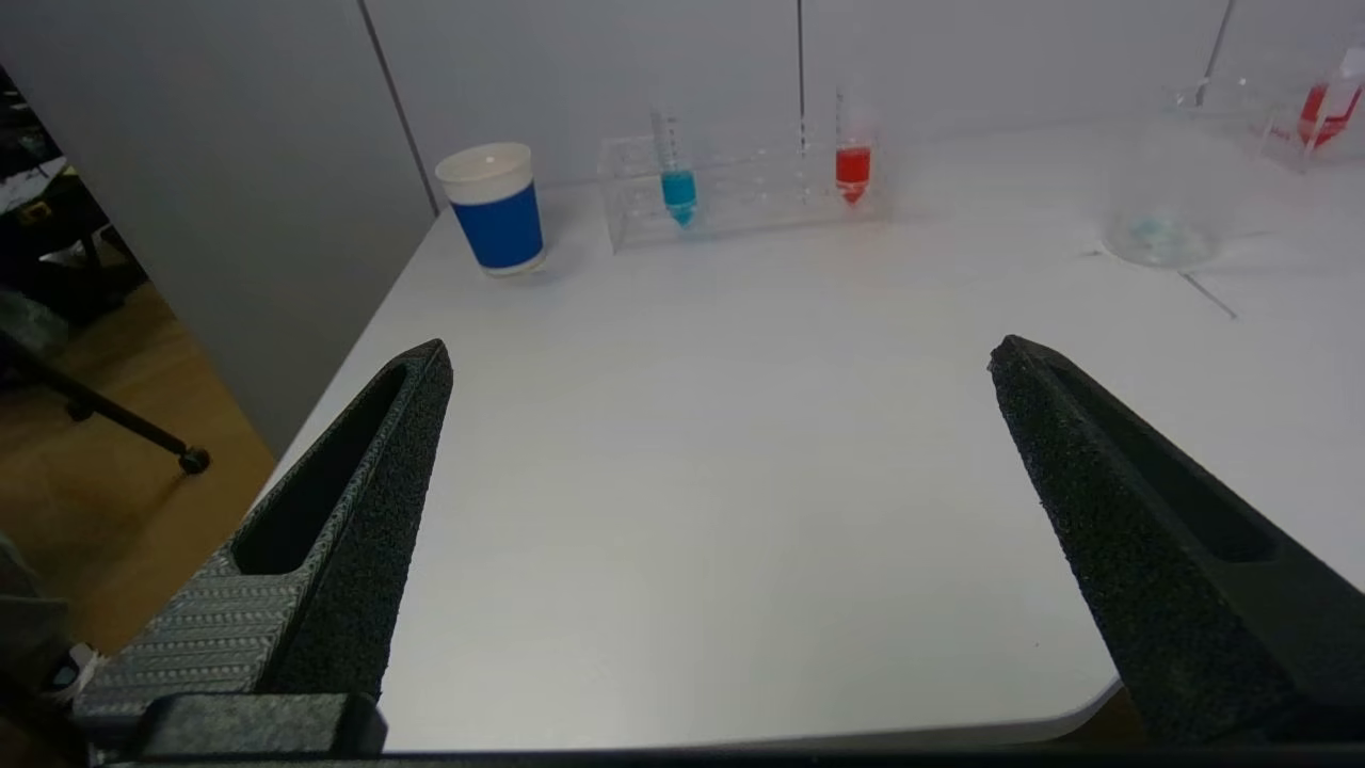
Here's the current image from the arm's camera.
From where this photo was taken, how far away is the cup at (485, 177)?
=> 544 mm
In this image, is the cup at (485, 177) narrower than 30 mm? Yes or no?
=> no
